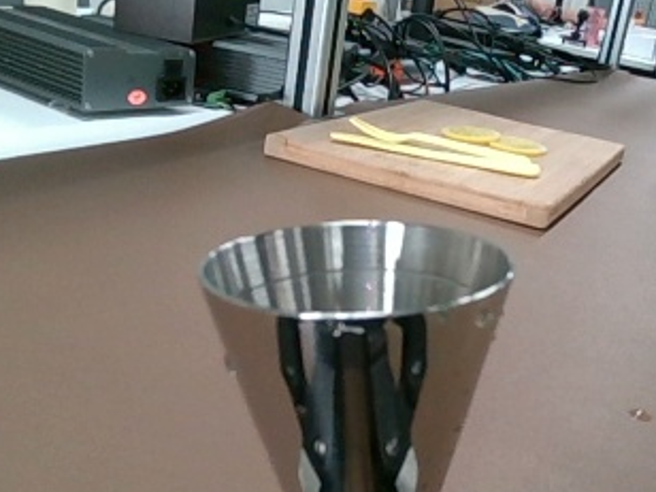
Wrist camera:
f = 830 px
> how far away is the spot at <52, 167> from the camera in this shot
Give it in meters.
0.577 m
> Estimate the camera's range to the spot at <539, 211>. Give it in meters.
0.579 m
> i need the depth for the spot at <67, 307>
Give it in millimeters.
382 mm
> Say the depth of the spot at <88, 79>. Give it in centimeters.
70.8 cm
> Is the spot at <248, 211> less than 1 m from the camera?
yes
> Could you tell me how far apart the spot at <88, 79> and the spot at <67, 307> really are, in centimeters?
37.5 cm
